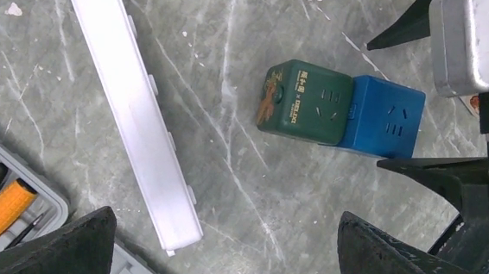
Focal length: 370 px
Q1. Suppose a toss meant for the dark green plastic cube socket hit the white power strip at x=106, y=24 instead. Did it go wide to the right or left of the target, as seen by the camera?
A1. Left

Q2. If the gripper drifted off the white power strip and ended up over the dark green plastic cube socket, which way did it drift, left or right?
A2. Right

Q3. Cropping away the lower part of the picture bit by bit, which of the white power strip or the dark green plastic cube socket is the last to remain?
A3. The white power strip

